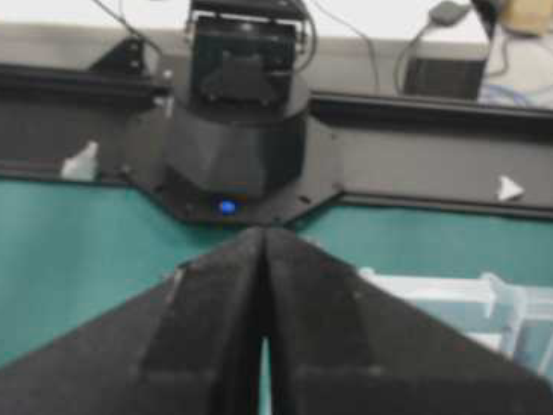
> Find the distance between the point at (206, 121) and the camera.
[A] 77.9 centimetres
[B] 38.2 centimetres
[A] 77.9 centimetres
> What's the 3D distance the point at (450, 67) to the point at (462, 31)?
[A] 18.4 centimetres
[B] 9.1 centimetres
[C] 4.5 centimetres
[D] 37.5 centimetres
[C] 4.5 centimetres
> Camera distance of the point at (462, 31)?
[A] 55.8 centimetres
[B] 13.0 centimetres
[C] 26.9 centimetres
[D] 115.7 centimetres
[D] 115.7 centimetres
